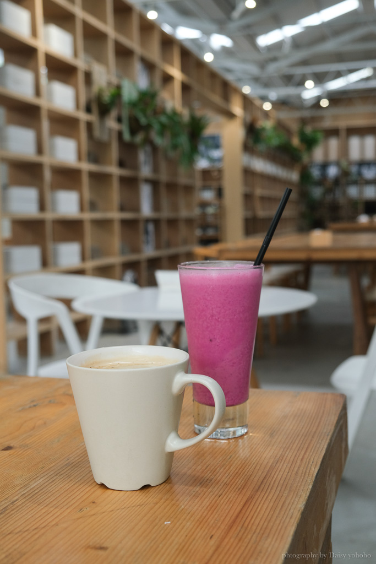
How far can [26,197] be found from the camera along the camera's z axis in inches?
138

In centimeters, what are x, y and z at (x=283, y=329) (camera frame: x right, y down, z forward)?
(77, 38, 454)

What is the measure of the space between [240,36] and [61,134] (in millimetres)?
5537

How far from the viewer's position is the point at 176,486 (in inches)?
16.7

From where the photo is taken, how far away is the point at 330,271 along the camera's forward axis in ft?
32.3

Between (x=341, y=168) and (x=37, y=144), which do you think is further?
(x=341, y=168)

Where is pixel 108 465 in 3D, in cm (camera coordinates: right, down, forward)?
(-6, 14, 42)

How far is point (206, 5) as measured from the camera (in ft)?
23.6

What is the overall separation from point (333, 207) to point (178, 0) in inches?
277

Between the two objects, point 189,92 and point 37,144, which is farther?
point 189,92

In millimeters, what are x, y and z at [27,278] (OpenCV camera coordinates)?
(-627, -12, 2176)

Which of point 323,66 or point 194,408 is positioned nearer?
point 194,408

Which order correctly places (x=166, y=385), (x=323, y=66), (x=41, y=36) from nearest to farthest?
(x=166, y=385)
(x=41, y=36)
(x=323, y=66)

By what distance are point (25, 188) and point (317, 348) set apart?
2219 millimetres

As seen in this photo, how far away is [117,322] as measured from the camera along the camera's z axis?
454 centimetres

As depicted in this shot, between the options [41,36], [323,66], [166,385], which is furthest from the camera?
[323,66]

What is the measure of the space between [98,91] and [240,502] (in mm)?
4109

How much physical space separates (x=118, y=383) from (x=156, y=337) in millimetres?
1908

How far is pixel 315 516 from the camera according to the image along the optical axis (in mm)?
427

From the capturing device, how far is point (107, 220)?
181 inches

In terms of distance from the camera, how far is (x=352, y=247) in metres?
2.65

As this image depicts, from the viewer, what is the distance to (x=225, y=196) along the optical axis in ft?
26.2

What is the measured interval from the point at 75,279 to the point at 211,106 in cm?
522
